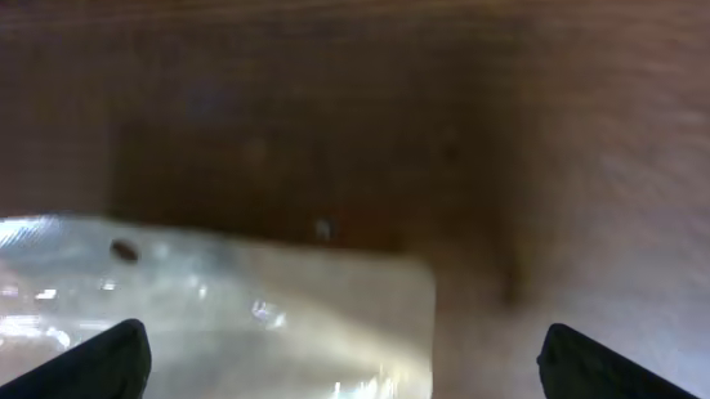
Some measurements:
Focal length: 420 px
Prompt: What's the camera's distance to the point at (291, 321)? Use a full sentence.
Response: Along the camera's viewing axis, the point at (291, 321) is 12.5cm out.

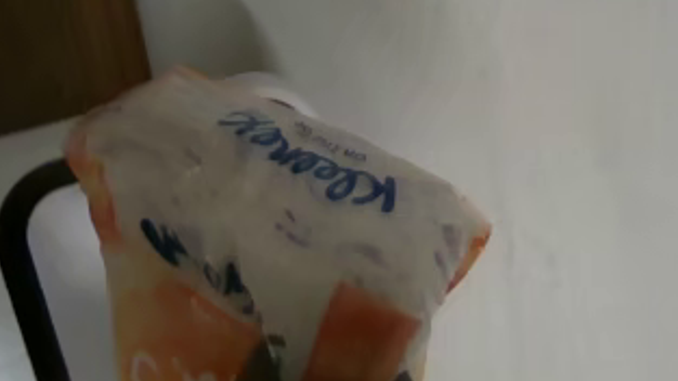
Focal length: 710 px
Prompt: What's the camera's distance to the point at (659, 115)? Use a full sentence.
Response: Along the camera's viewing axis, the point at (659, 115) is 19.5cm out.

